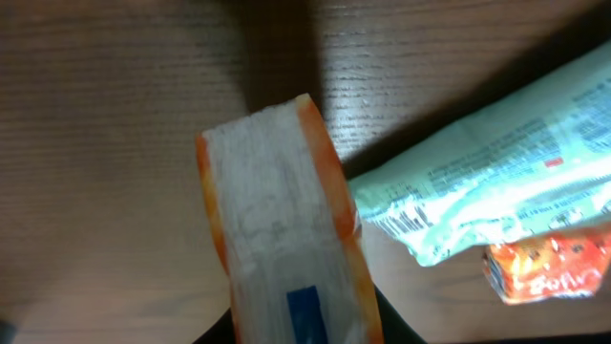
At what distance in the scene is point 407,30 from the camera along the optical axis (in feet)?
0.313

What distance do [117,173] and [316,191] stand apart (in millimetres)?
109

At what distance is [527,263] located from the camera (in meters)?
0.148

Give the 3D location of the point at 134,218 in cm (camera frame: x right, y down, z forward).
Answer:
(-8.8, 2.3, 15.6)

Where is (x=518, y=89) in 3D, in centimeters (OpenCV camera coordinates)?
(7.8, -3.1, 11.3)

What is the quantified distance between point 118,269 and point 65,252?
0.031 meters

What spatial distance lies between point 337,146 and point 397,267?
123 millimetres

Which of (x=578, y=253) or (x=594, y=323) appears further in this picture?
(x=594, y=323)

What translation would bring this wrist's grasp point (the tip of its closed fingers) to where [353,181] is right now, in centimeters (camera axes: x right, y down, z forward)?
(2.1, -3.0, 4.1)

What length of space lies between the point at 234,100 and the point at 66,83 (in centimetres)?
5.5

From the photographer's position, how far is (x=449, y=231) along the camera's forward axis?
140 mm

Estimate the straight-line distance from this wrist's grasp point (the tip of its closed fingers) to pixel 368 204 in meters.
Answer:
0.049

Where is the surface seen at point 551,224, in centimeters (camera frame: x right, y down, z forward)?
(10.5, 2.2, 13.2)

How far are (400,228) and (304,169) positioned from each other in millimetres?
87

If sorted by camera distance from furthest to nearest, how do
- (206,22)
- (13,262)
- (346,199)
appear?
(13,262) > (206,22) > (346,199)

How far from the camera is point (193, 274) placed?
20.3cm

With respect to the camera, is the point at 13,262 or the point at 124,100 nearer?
the point at 124,100

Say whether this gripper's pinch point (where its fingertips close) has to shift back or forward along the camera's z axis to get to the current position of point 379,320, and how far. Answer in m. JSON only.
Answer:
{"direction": "back", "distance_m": 0.035}

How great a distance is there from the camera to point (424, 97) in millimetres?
114

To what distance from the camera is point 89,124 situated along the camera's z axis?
114 mm

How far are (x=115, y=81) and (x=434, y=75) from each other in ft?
0.355

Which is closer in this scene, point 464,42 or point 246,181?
point 246,181

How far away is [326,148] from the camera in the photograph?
0.215ft

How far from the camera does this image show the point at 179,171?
13.4 centimetres

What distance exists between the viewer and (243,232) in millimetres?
61

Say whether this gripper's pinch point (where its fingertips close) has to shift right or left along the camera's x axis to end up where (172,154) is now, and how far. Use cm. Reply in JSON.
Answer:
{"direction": "left", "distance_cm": 5.4}

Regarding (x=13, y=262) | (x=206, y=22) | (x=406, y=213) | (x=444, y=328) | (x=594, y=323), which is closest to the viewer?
(x=206, y=22)
